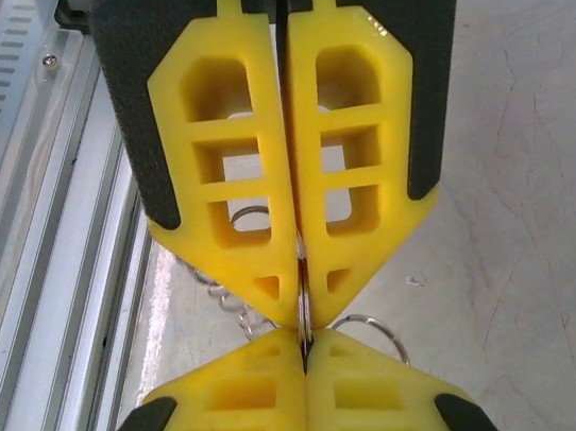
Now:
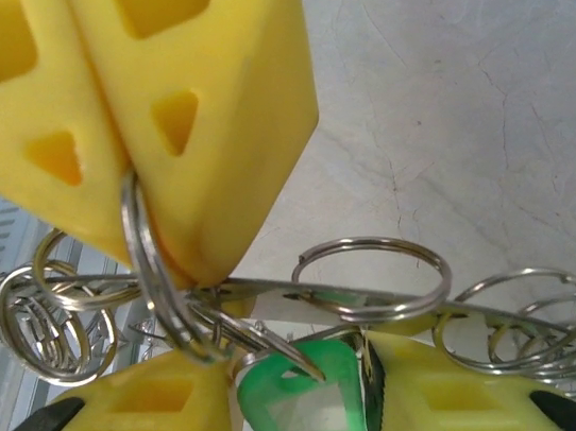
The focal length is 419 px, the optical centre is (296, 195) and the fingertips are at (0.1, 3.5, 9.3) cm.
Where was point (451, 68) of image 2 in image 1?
[475, 37]
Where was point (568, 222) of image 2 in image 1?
[527, 212]
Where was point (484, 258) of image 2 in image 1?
[452, 227]
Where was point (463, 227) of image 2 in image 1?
[443, 196]
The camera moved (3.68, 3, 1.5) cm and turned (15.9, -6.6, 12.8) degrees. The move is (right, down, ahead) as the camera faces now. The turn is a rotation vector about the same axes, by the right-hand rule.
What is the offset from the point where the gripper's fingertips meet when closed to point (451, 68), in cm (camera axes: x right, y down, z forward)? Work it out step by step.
In image 1: (475, 37)
Lens distortion: small
With the camera's turn undone = (475, 37) rotated by (-15.9, 6.6, -12.8) degrees = (492, 115)
Disparity in y = 115 - 68 = 47 px
Pixels from centre = 115 - 195 = -80 px
Depth = (focal length * move down - pixels from centre * move ahead) / disparity = (419 * 3 - (-80) * 1.5) / 47 = (1257 - (-120)) / 47 = 1377 / 47 = 29.3 cm
Right of the camera = (x - centre x) * depth / focal length = (451 - 296) * 29.3 / 419 = 10.8 cm
Down from the camera = (y - centre y) * depth / focal length = (68 - 195) * 29.3 / 419 = -8.9 cm
From the fingertips = (right, down, depth) - fingertips = (10.8, -8.9, 29.3) - (0.1, 3.5, 9.3) = (10.7, -12.4, 20.0) cm
If I closed now, would that point be between the fingertips? no
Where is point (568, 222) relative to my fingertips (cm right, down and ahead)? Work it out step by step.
In image 1: (527, 212)
Lens distortion: small
With the camera's turn undone = (527, 212) rotated by (-15.9, 6.6, -12.8) degrees = (616, 273)
Disparity in y = 273 - 222 = 51 px
Pixels from centre = 273 - 195 = 78 px
Depth = (focal length * move down - pixels from centre * move ahead) / disparity = (419 * 3 - 78 * 1.5) / 51 = (1257 - 117) / 51 = 1140 / 51 = 22.4 cm
Right of the camera: about 14.7 cm
Down from the camera: about 1.5 cm
From the fingertips = (right, down, depth) - fingertips = (14.7, 1.5, 22.4) - (0.1, 3.5, 9.3) = (14.6, -2.0, 13.1) cm
If I closed now, would that point be between the fingertips? no
